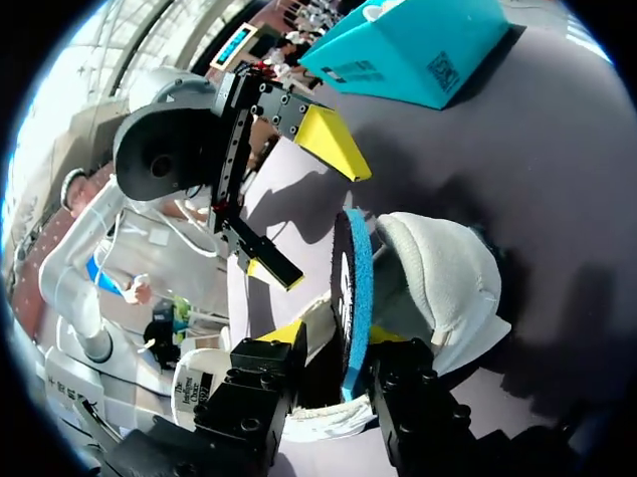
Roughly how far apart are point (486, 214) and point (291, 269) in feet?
0.546

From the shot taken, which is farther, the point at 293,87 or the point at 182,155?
the point at 293,87

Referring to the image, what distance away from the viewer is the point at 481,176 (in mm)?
146

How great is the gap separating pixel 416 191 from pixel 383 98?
0.732 feet

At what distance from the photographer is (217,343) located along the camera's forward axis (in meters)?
1.675

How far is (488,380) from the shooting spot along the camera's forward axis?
0.295ft

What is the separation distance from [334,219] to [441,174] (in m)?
0.160

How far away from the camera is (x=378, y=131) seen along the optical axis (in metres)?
0.287

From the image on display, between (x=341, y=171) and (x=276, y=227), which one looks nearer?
(x=341, y=171)

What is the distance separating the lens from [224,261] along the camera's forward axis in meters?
0.930

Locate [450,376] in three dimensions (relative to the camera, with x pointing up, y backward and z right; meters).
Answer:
(-0.109, -0.117, 0.103)

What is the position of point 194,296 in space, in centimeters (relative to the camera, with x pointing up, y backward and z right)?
(-26.4, -83.8, -58.2)

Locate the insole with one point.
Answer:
(356,288)

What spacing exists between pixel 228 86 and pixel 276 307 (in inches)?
12.93

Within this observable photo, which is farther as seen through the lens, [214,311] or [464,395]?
[214,311]

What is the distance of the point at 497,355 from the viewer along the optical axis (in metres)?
0.094

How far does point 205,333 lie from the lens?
66.28 inches

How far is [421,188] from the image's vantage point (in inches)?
7.85
